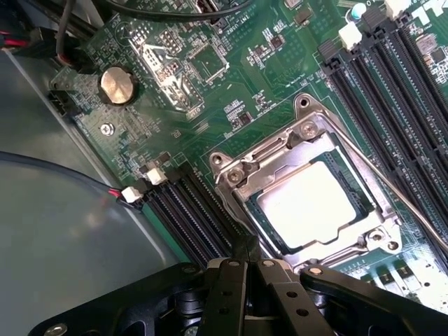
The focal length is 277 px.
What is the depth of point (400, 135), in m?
0.136
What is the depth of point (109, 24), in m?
0.152
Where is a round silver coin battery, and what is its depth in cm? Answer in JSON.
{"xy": [117, 85], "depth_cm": 15.5}
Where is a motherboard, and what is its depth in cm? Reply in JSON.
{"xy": [231, 92], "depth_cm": 14.9}
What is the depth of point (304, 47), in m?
0.136
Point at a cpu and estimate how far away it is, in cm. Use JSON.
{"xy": [308, 204], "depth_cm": 15.0}
